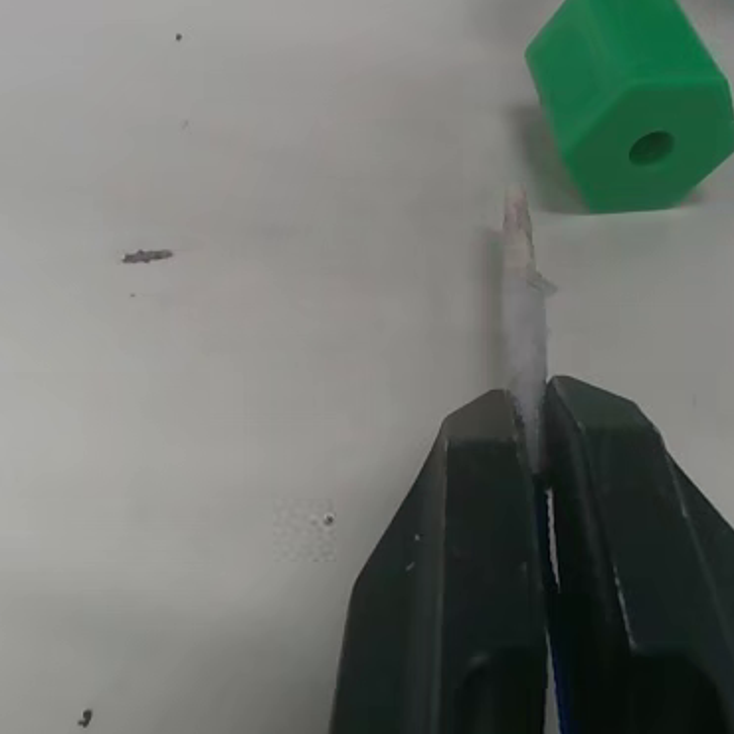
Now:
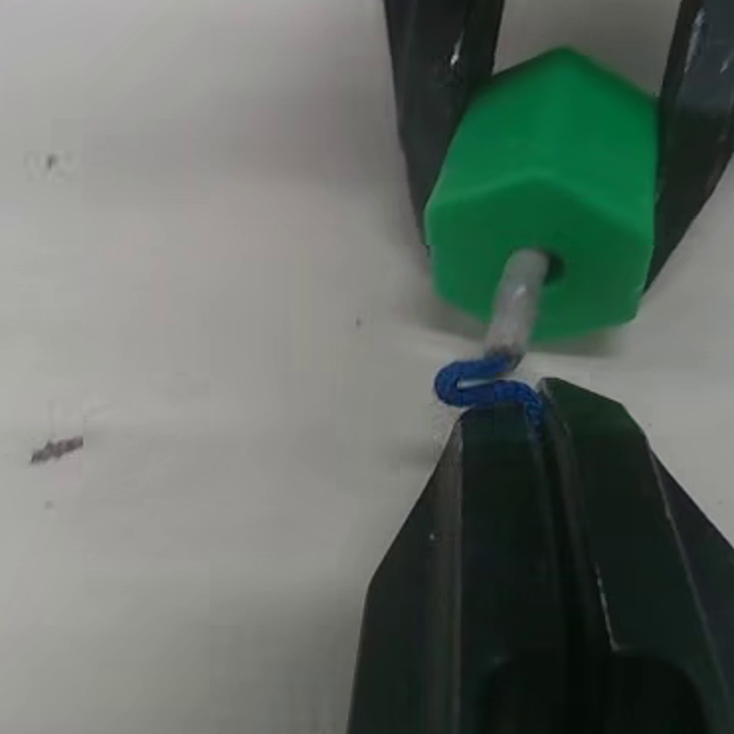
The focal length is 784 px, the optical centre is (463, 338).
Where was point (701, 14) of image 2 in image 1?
moved
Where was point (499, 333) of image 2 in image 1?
moved
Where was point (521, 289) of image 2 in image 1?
moved
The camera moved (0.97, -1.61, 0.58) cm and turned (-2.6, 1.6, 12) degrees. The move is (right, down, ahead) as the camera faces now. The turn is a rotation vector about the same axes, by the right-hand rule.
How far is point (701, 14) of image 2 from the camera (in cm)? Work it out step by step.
In image 1: it moved, so can't triangulate
Estimated depth ≈ 10.3 cm
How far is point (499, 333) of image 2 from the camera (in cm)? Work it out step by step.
In image 1: it moved, so can't triangulate
Estimated depth ≈ 9.9 cm
